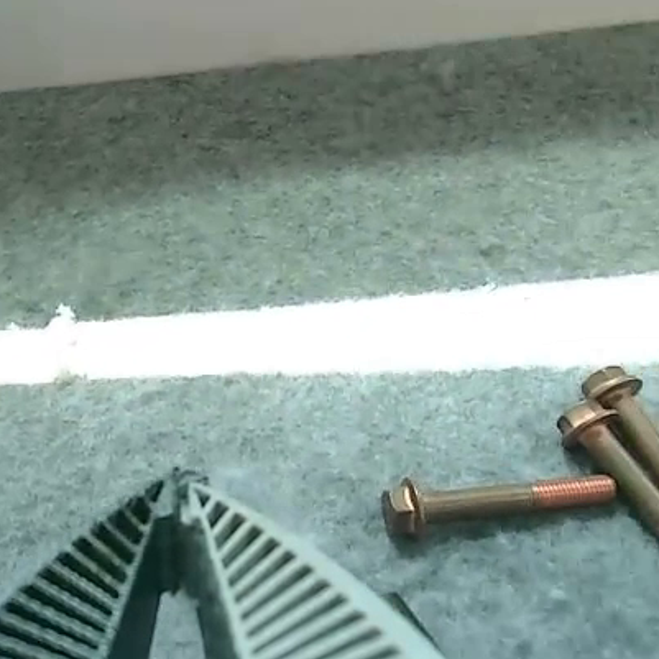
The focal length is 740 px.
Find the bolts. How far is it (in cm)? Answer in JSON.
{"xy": [493, 500], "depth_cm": 23.9}
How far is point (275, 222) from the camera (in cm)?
34.7
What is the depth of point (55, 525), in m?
0.258
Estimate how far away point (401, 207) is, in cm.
34.5
